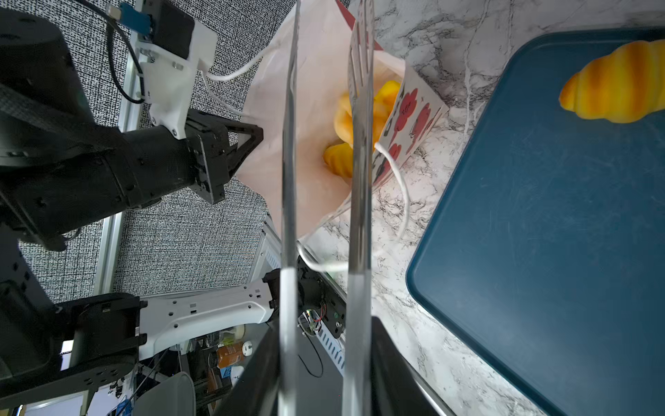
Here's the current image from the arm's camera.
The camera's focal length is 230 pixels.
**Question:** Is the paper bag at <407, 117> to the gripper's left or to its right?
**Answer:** right

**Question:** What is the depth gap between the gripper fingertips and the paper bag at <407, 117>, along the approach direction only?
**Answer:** 8.4in

